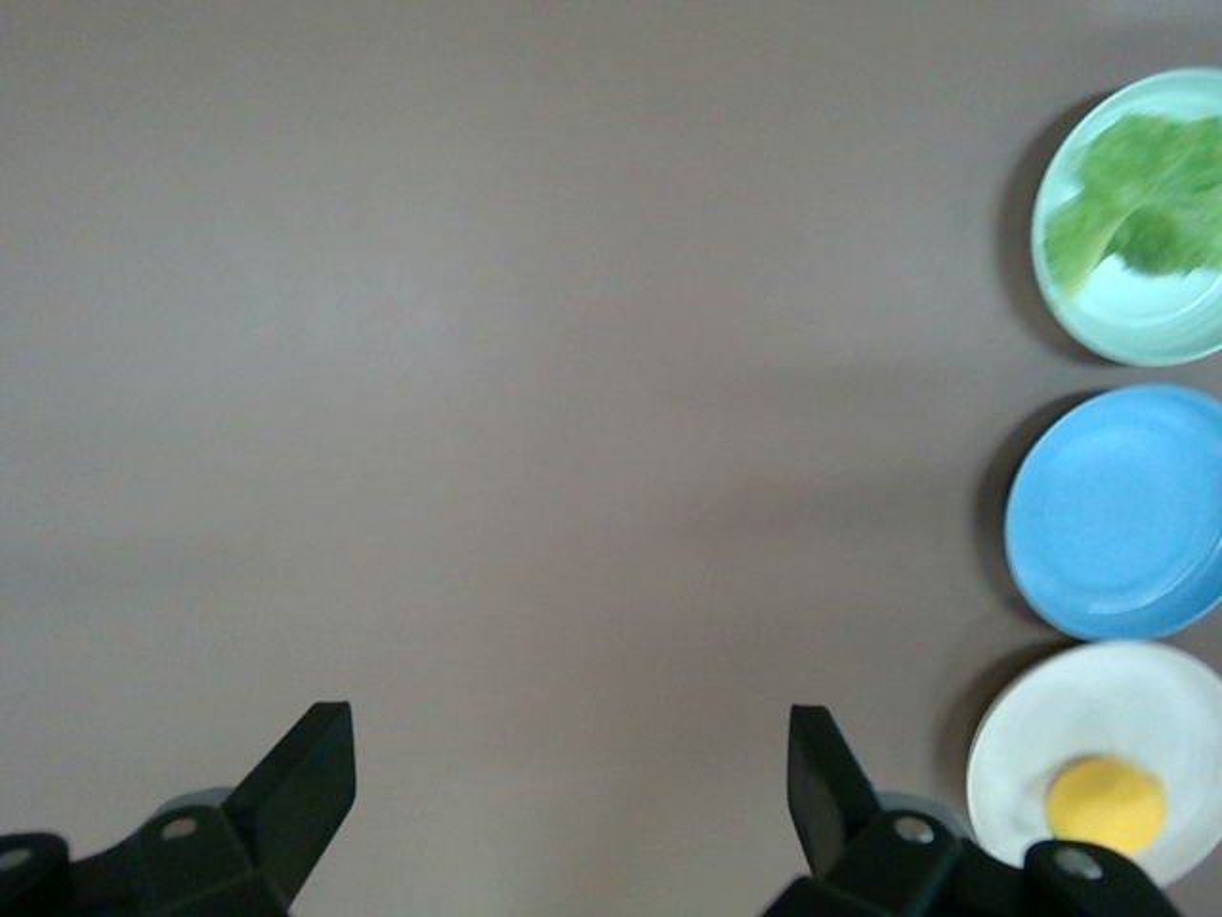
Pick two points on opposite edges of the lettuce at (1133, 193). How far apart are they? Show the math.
Real span ≈ 10.5 cm
Endpoints: (1133, 115), (1133, 268)
Span in pixels = 268 - 115 = 153 px
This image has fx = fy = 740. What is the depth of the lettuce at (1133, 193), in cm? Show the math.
Distance = focal length × real span / span in pixels = 740 × 10.5 / 153 = 50.8 cm
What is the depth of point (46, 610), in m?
0.578
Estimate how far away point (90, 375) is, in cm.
54.6
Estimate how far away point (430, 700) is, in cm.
59.6
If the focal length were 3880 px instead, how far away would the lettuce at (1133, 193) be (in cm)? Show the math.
Distance = focal length × real span / span in pixels = 3880 × 10.5 / 153 = 266.3 cm
